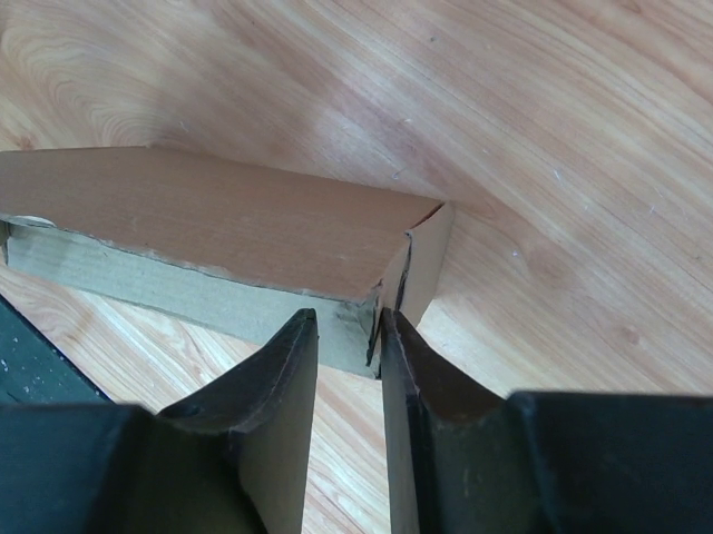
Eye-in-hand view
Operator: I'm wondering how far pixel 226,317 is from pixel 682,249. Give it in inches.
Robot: 7.6 inches.
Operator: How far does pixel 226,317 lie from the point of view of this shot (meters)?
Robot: 0.180 meters.
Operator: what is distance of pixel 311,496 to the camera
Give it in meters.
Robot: 0.300 meters.
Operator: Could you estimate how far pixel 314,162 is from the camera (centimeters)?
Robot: 25.0 centimeters.
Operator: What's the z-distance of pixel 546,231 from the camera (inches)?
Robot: 8.8 inches.
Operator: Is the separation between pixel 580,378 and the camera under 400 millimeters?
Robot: Yes.
